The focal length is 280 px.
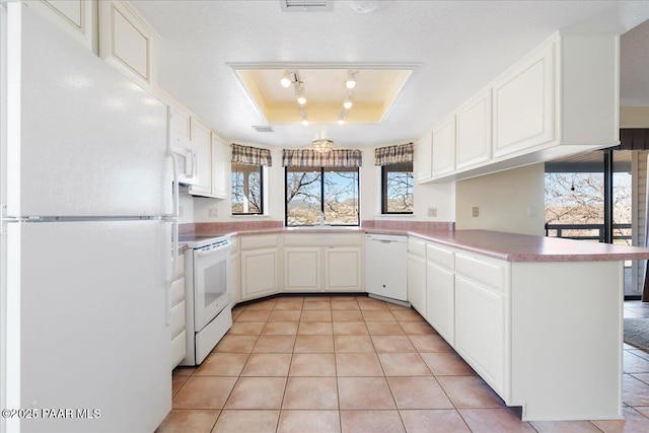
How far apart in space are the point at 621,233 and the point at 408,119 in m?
3.14

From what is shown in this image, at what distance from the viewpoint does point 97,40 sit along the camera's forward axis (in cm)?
125

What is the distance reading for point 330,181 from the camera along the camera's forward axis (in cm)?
432

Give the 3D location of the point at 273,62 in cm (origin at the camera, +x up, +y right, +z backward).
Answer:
(103, -34, -188)

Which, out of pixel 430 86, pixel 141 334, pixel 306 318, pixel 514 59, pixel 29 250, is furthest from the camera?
pixel 306 318

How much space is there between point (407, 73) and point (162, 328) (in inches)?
89.0

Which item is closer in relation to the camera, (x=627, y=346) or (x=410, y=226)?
(x=627, y=346)

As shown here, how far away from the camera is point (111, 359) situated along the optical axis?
3.62 ft

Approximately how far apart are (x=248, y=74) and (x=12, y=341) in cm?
215

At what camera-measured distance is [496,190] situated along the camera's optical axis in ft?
10.9

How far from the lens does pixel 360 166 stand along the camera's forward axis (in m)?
4.19

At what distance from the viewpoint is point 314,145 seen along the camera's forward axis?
346cm

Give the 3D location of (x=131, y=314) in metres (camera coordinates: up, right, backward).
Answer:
(-0.42, -0.83, -1.21)

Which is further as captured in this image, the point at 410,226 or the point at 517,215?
the point at 410,226

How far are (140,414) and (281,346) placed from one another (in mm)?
1251

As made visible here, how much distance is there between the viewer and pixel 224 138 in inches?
143

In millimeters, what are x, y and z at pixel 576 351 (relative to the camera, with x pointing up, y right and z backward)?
(-743, 1388, -1555)

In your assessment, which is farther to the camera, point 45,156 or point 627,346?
point 627,346

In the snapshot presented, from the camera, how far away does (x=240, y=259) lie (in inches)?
134

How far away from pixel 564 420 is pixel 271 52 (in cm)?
272

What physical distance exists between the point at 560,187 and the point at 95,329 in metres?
4.89

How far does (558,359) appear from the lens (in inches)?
61.3

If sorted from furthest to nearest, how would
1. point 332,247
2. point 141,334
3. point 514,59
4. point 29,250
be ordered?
point 332,247
point 514,59
point 141,334
point 29,250
